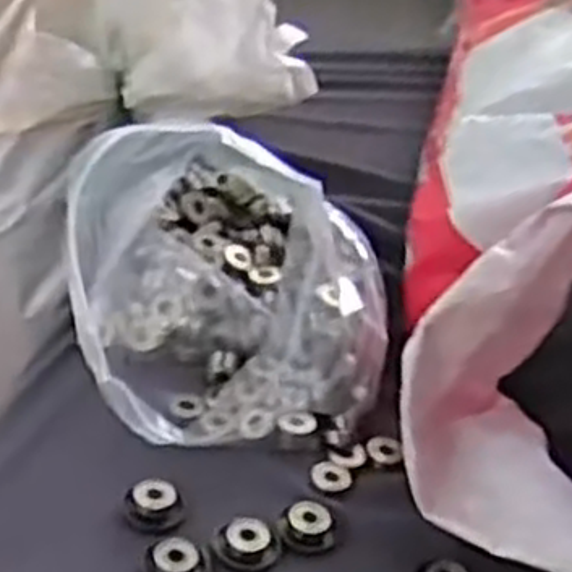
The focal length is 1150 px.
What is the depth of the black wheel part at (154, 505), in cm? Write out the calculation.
Edges: (124, 505), (183, 505)
Physical span ≈ 3.1 cm
Apparent span = 183 - 124 = 59 px
Distance = focal length · physical span / apparent span = 1150 · 3.1 / 59 = 60.4 cm
